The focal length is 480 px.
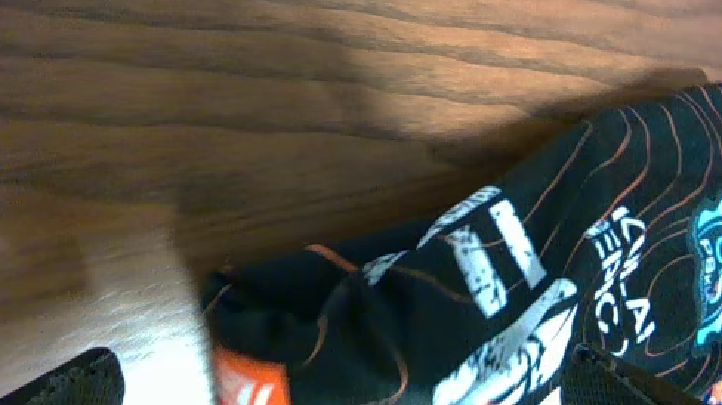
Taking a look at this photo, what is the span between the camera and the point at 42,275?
10.7 centimetres

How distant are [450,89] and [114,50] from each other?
0.101 m

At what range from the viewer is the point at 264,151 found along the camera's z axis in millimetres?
131

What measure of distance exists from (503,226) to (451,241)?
0.019m

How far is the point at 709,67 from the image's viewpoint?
236 millimetres

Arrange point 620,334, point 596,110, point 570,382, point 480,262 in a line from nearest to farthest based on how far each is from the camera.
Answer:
point 570,382
point 480,262
point 620,334
point 596,110

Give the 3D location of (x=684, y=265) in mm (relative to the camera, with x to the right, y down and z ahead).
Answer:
(108, 21, 163)

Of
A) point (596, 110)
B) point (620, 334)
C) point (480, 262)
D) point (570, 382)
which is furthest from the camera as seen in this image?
point (596, 110)

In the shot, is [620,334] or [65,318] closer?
[65,318]

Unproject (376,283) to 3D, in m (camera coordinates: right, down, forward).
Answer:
(0.003, 0.018, 0.108)

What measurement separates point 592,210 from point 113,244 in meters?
0.129

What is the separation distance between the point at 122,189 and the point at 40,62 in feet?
0.108

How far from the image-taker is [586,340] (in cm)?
13.0

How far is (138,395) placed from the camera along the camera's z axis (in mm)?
118

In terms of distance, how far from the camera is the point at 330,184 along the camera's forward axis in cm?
14.1

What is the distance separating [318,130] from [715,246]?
0.148m

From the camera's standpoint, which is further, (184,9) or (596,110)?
(596,110)

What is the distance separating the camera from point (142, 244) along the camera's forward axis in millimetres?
117

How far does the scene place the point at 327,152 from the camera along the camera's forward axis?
0.459 feet

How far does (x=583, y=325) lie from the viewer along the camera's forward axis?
12.8 centimetres

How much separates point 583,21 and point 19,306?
0.208 m

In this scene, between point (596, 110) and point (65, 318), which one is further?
point (596, 110)

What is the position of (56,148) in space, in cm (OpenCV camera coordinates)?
(-7.0, -1.2, 10.7)
